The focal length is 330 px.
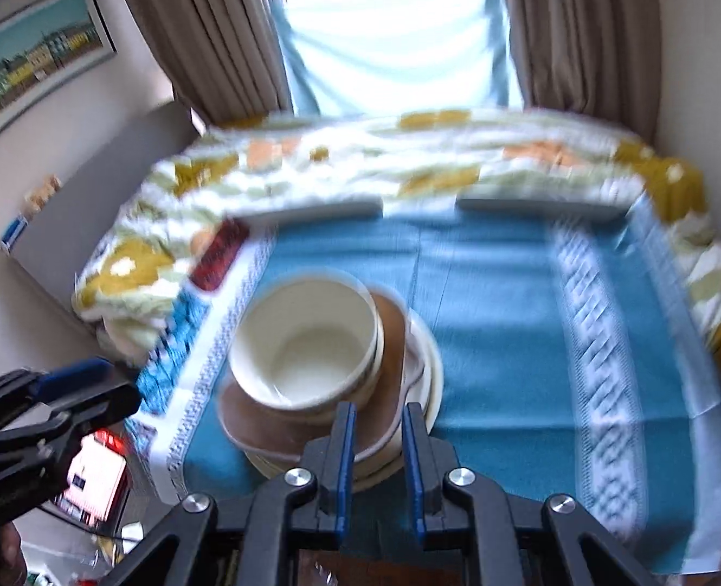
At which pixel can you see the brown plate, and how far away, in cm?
(391, 318), 24.5 cm

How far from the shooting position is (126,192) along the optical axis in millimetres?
1015

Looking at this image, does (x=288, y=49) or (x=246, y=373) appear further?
(x=288, y=49)

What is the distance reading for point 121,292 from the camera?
2.188 feet

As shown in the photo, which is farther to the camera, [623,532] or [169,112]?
[169,112]

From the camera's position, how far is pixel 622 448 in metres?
0.20

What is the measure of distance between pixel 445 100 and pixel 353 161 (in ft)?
2.28

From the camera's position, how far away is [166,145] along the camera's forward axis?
1.21 metres

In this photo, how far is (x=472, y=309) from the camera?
1.105ft

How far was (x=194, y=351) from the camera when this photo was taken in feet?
1.29

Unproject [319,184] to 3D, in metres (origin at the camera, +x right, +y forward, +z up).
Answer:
(-0.121, 0.936, 0.318)

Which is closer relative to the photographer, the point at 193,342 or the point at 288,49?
the point at 193,342

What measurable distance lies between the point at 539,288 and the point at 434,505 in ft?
1.08

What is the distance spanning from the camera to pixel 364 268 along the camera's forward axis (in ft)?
1.36

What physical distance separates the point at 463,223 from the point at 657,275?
267 millimetres

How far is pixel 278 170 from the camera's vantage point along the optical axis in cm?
105.4

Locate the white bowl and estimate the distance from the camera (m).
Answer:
[310,339], 0.285 m

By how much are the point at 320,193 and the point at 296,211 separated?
0.43 meters

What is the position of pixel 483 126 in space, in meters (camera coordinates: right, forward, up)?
(0.387, 0.935, 0.551)
